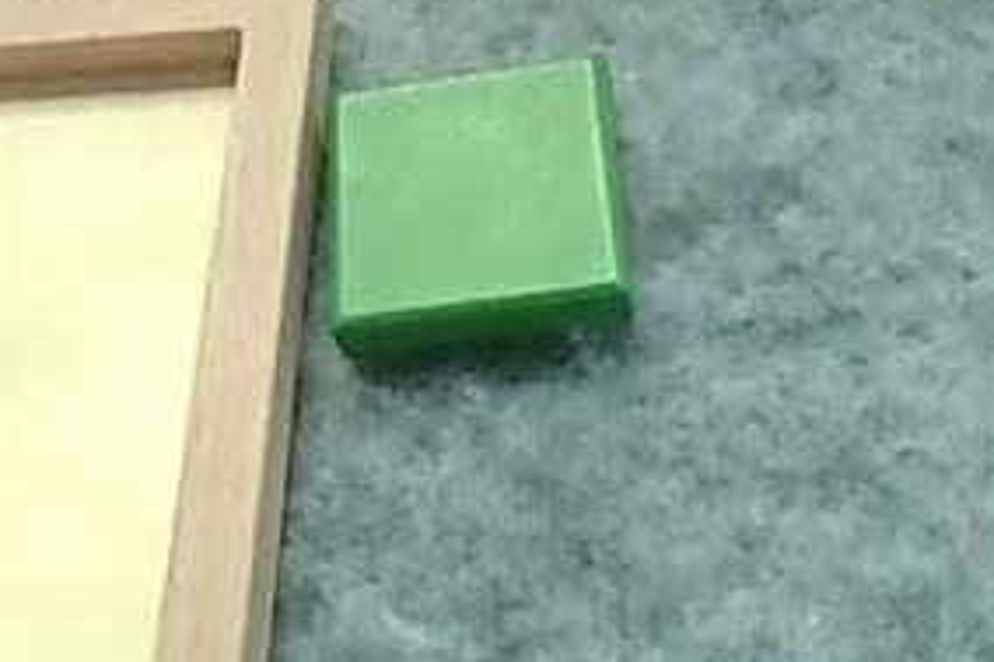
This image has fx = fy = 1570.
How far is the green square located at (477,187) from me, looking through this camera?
It's roughly 19cm from the lens.
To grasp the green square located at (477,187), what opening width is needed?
3cm, roughly.
